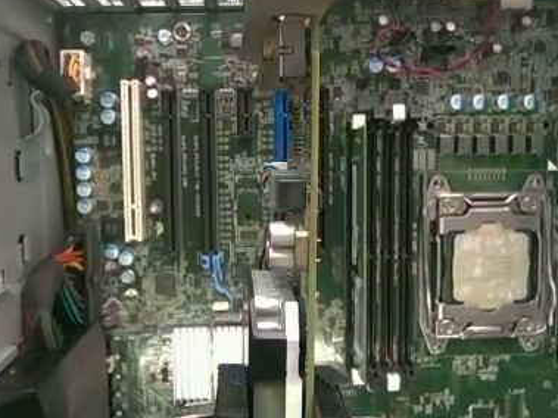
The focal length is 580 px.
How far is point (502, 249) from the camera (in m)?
0.32
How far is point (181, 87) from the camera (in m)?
0.32
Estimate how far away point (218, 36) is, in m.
0.32
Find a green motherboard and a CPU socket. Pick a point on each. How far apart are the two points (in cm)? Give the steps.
Green motherboard: pixel (488, 62), depth: about 32.2 cm
CPU socket: pixel (492, 261), depth: about 32.4 cm
Offset across the image: about 11.1 cm
Depth offset = 32.4 - 32.2 = 0.2 cm
Total distance = sqrt(offset across the image^2 + depth offset^2) = sqrt(11.1^2 + 0.2^2) = 11.1 cm
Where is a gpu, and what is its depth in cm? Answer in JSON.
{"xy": [276, 342], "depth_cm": 12.8}
